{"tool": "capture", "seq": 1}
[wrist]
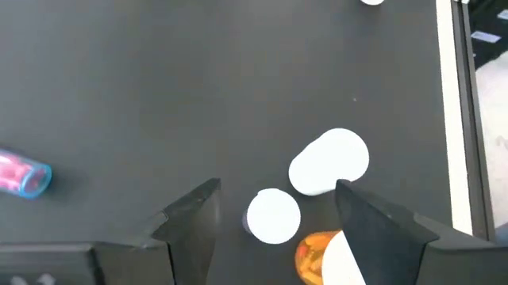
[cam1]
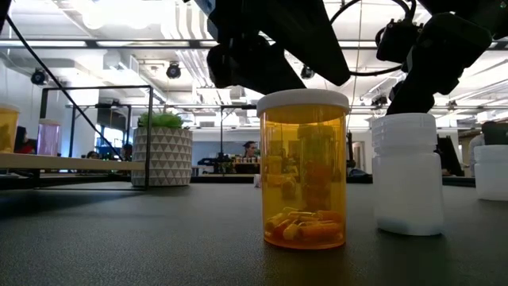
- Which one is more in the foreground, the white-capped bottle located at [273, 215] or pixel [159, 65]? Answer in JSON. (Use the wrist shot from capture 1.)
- {"result": "white-capped bottle located at [273, 215]"}
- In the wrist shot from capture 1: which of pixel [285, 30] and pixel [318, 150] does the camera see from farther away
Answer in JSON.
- {"result": "pixel [285, 30]"}
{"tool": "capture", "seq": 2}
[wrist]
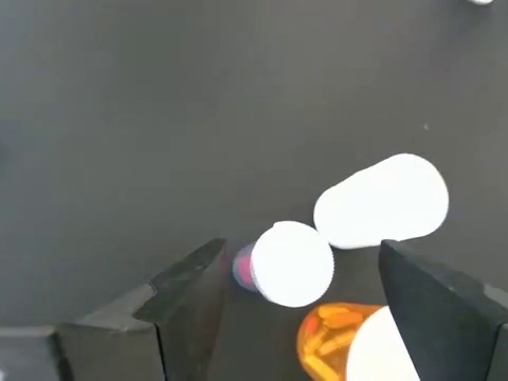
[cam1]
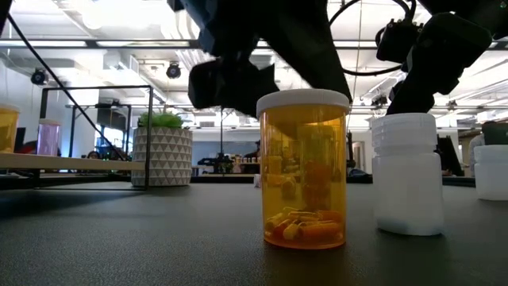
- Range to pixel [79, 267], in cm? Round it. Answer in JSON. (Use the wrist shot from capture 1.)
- {"result_cm": 4}
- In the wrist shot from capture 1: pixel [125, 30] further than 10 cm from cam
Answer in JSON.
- {"result": true}
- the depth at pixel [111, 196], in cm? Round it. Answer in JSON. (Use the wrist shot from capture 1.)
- {"result_cm": 18}
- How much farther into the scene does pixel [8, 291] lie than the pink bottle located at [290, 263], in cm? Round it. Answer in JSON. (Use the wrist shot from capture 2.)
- {"result_cm": 4}
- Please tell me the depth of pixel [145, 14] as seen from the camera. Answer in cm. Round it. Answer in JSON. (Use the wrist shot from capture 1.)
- {"result_cm": 23}
